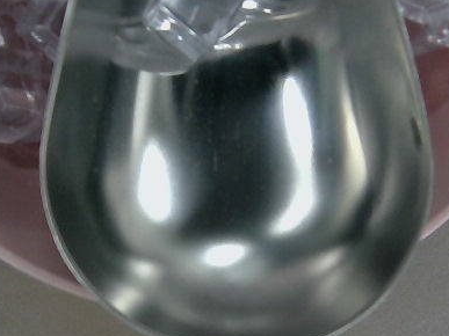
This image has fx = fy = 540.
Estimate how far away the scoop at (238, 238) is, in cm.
13.6
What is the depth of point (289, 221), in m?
0.138
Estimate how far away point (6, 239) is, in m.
0.150
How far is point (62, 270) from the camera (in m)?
0.156
